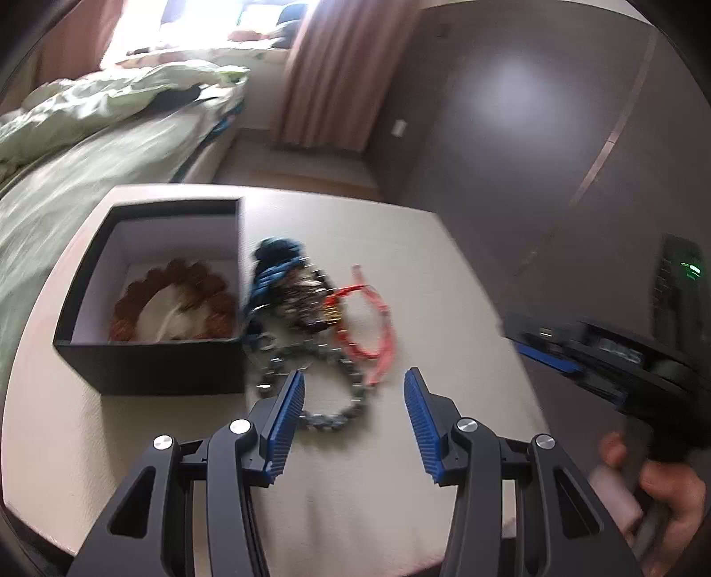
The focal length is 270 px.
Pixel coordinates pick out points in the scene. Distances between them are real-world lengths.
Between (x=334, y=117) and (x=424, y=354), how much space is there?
1.625 m

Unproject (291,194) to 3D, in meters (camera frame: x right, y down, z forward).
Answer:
(-0.075, -0.127, 0.293)

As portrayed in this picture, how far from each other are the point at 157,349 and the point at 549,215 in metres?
0.702

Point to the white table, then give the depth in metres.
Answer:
[400, 487], 0.129 metres

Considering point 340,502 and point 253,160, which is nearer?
point 340,502

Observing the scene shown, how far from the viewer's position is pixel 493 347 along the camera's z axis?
22.5 centimetres

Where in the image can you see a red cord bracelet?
(377, 319)

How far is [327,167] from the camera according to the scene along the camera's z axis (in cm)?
142.0

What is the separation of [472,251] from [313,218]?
622mm

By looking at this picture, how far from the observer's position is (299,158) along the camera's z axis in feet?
4.638

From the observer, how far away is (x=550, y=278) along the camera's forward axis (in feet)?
1.636

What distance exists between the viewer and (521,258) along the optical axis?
0.581 m

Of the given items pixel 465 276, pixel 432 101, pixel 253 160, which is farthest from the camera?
pixel 253 160

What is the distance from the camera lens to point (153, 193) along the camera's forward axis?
22.7cm

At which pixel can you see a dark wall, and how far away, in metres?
(512, 132), 0.558 metres

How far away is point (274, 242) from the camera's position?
187mm

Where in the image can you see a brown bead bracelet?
(177, 293)

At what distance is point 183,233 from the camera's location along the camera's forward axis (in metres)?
0.166

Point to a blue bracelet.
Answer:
[274, 258]

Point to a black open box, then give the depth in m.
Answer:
[151,355], 0.092 m

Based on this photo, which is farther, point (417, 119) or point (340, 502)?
point (417, 119)

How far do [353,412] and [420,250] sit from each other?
7.71 inches

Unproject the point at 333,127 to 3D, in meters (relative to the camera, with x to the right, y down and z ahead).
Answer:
(-0.136, -1.064, 1.394)
